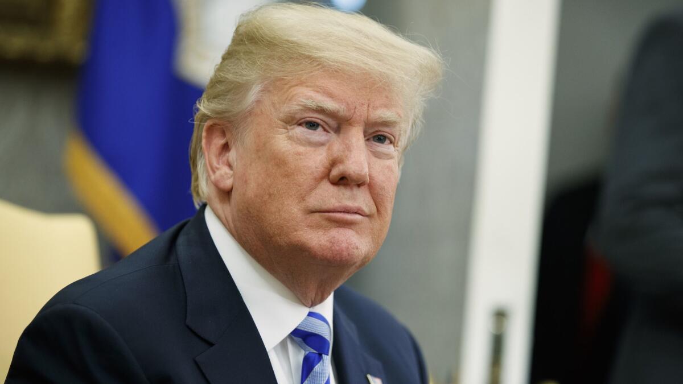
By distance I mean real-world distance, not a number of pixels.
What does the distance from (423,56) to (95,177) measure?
3.26 metres

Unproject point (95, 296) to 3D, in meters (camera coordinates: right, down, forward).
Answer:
(-0.39, 0.17, 2.81)

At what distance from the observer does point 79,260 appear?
411 cm

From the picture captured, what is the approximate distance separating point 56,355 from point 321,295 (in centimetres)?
73

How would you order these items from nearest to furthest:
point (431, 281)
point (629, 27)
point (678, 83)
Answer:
1. point (678, 83)
2. point (431, 281)
3. point (629, 27)

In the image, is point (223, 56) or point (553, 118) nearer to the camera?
point (223, 56)

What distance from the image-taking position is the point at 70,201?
6848 millimetres

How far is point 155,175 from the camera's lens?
6727mm

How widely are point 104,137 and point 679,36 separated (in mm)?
2236

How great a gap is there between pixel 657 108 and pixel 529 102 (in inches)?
93.1

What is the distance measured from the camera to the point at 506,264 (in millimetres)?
7824

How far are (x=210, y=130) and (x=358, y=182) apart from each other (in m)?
0.38

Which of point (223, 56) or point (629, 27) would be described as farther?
point (629, 27)

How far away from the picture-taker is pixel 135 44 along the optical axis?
6.77 m

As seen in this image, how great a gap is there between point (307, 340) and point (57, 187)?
3.81 metres

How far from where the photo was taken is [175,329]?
9.43 feet

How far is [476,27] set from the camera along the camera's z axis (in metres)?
7.75

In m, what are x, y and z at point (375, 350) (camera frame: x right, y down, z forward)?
(0.07, 0.33, 3.71)

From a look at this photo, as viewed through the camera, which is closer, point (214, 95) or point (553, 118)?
point (214, 95)

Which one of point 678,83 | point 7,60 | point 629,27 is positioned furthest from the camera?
point 629,27

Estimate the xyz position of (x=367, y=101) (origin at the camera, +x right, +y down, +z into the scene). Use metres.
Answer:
(0.05, -0.16, 3.11)

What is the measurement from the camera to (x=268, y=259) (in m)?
3.15

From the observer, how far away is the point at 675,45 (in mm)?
5555
